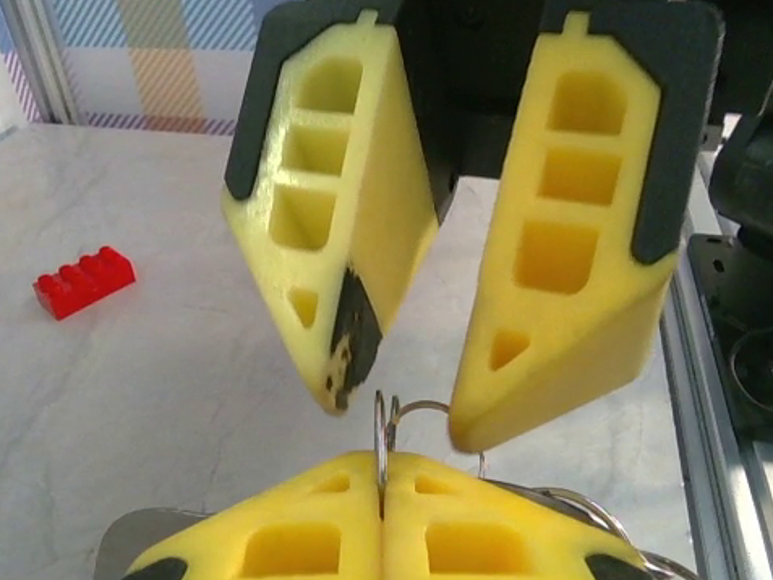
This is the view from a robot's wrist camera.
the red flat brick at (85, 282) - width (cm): 3.3
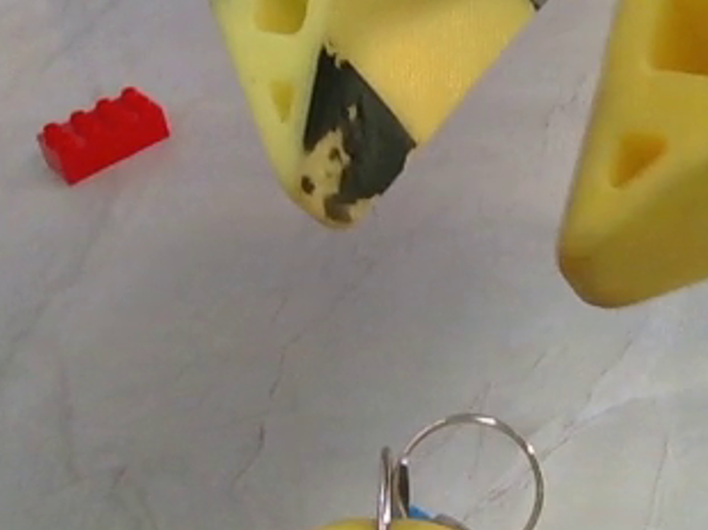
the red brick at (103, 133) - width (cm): 3.4
